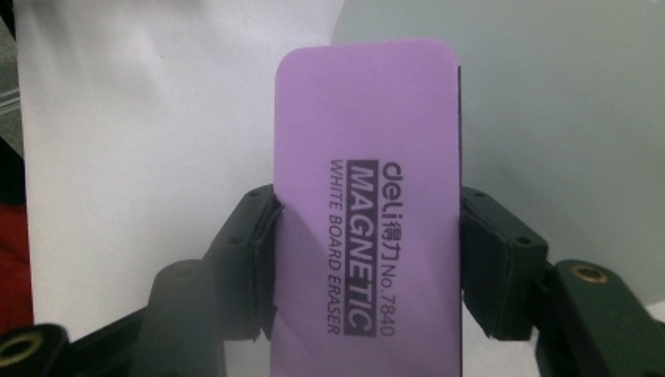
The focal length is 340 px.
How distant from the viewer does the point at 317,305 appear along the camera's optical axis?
7.8 centimetres

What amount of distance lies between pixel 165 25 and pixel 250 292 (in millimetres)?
258

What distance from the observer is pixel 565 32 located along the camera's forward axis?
0.115 metres

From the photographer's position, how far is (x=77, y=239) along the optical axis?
178 mm

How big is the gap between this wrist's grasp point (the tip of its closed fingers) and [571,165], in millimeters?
78

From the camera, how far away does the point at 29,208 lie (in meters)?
0.187

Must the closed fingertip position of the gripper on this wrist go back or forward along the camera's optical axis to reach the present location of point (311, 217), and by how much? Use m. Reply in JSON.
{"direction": "back", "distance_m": 0.032}

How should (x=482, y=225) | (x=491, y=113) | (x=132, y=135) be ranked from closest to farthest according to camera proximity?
(x=482, y=225) < (x=491, y=113) < (x=132, y=135)

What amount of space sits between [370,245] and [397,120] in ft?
0.097

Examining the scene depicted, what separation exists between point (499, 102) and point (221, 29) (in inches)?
8.09

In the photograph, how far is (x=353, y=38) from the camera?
0.211 metres

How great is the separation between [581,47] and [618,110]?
24 millimetres

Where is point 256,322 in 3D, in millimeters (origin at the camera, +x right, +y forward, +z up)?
(-16, 71, -28)

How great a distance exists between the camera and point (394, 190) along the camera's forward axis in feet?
0.253

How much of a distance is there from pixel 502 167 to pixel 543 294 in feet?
0.293

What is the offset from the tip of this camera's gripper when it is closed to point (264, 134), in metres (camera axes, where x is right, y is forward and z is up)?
(-0.050, 0.095, 0.039)

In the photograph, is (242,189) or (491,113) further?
(242,189)

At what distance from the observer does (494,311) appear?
6.8 centimetres

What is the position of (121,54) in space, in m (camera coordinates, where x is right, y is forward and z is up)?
(-0.150, 0.241, 0.095)

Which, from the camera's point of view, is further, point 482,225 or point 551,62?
point 551,62

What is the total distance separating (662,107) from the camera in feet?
0.320

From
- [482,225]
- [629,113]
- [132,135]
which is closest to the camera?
[482,225]

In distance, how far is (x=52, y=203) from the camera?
18.8 centimetres

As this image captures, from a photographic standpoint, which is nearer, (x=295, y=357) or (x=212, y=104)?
(x=295, y=357)

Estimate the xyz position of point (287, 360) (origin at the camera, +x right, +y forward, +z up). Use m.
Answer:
(-0.010, 0.080, -0.041)

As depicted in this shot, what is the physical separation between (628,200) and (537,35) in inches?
2.52

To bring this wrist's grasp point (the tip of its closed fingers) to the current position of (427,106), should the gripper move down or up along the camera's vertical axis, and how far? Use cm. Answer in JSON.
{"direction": "up", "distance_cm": 2.6}
